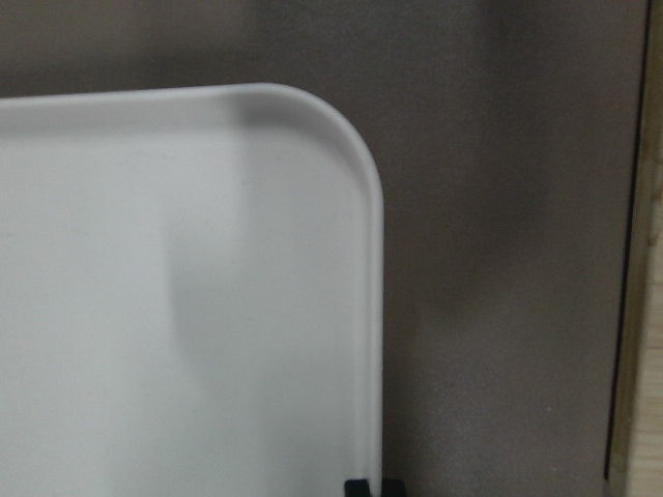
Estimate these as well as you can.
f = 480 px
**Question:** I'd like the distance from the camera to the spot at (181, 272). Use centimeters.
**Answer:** 18.8 centimetres

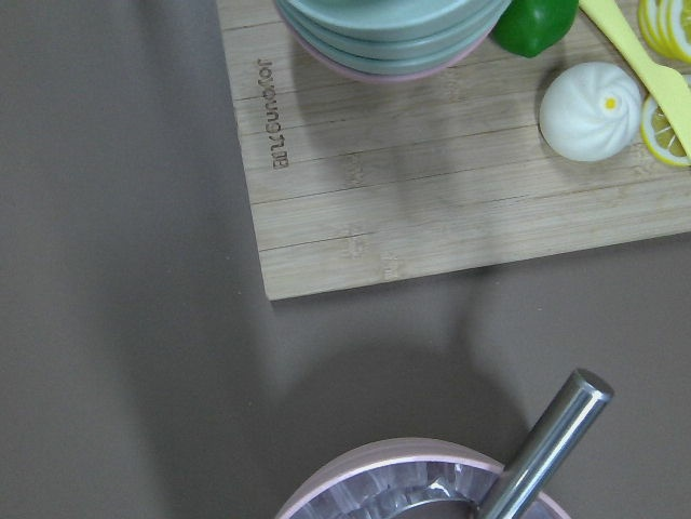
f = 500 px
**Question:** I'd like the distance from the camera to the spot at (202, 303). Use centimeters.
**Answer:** 34.4 centimetres

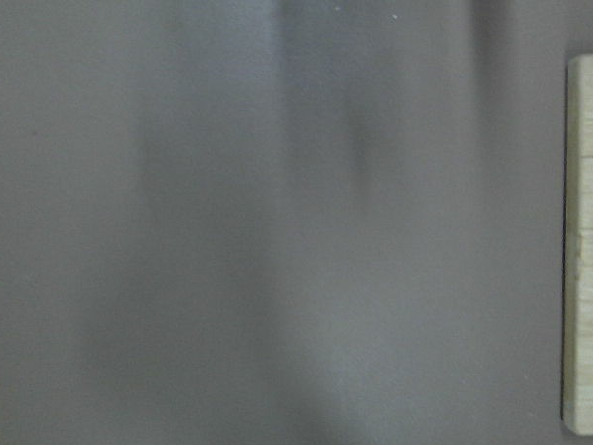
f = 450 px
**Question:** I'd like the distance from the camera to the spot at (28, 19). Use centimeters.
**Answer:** 29.4 centimetres

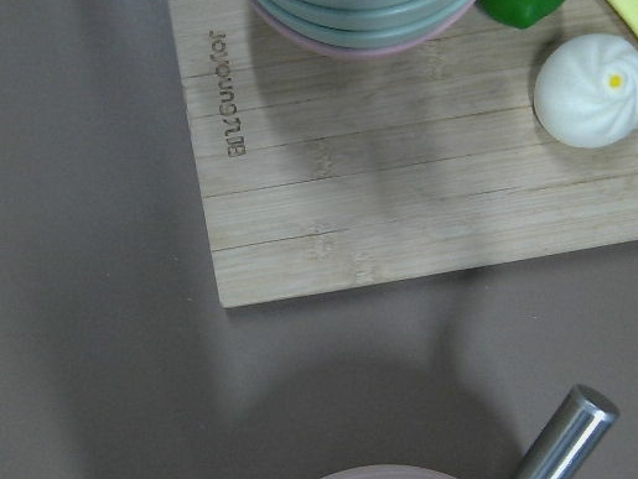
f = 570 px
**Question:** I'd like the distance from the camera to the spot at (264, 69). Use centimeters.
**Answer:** 32.6 centimetres

